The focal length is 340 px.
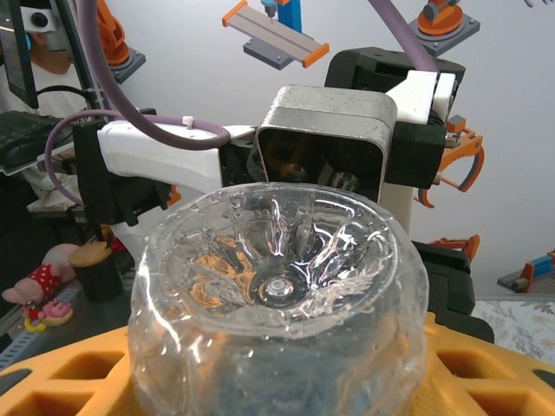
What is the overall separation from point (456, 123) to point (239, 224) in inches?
25.43

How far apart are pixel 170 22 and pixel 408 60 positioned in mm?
559

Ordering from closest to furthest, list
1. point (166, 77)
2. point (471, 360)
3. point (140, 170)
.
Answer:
point (471, 360) → point (140, 170) → point (166, 77)

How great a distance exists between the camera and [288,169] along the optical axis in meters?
0.124

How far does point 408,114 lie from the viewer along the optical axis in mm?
110

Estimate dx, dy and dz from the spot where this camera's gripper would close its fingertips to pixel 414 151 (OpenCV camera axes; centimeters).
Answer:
(4.1, -5.1, 1.2)

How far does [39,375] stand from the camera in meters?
0.062

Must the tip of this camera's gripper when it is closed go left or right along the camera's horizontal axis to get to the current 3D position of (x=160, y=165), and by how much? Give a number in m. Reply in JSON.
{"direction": "left", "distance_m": 0.108}

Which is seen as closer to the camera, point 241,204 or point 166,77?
point 241,204

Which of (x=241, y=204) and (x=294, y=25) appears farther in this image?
(x=294, y=25)

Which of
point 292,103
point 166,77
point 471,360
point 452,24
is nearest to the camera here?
point 471,360

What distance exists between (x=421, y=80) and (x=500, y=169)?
2.091 ft

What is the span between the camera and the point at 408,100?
0.116 metres

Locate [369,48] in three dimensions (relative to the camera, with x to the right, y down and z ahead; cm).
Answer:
(5.1, -8.9, 19.0)

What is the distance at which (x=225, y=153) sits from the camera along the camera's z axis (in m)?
0.252

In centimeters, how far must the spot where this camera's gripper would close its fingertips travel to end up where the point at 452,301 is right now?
6.7

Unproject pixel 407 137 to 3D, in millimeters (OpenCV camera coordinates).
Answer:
(39, -21, 104)

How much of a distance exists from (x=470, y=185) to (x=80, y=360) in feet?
2.389

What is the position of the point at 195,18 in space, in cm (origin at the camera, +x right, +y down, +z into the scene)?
(-14.5, -32.9, 59.1)

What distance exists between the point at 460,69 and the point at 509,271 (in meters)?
0.742

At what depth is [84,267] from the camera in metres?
0.745

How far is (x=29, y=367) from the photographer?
0.213 ft

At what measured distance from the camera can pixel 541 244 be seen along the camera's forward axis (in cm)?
70.2

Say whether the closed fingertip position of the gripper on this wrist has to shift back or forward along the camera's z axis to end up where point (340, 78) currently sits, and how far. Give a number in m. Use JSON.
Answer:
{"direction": "forward", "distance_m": 0.094}

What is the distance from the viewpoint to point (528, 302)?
0.672 metres

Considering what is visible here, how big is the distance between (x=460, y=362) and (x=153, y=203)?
15.71 inches

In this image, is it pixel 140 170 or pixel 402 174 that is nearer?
pixel 402 174
